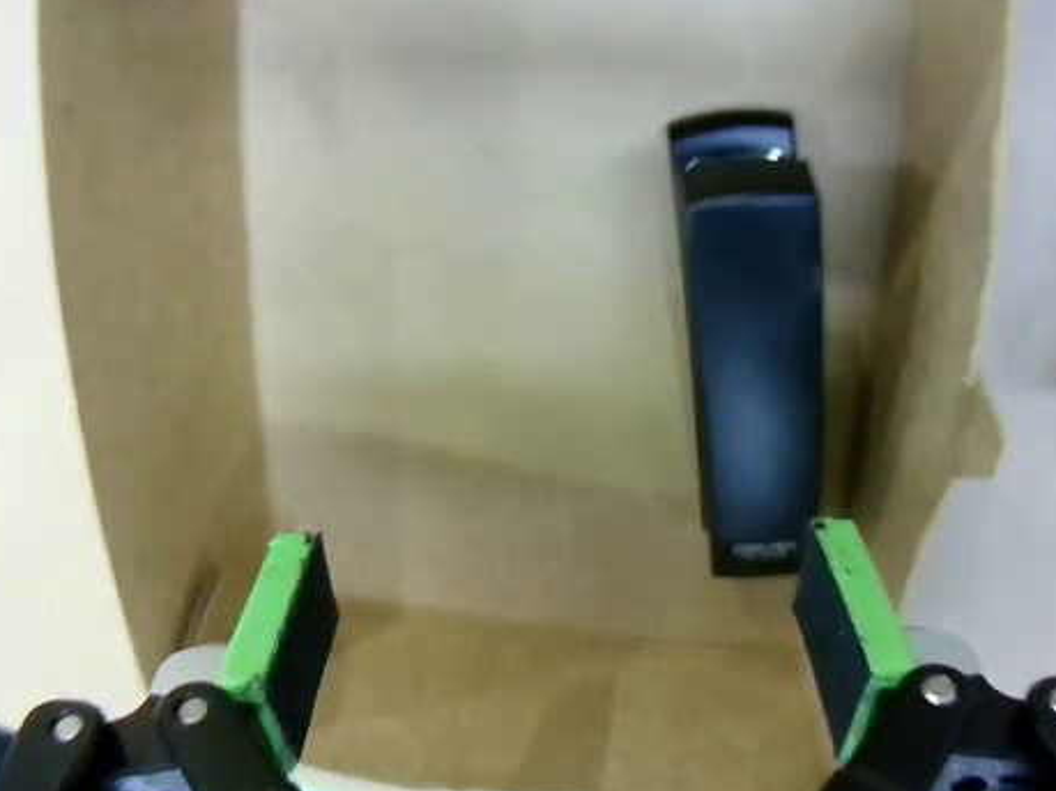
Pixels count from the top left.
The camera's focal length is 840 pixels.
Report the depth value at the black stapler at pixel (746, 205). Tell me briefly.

Maybe 15.6 cm.

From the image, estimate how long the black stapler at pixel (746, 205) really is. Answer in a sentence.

My estimate is 12.1 cm.

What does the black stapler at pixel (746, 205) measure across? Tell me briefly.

The black stapler at pixel (746, 205): about 2.8 cm.

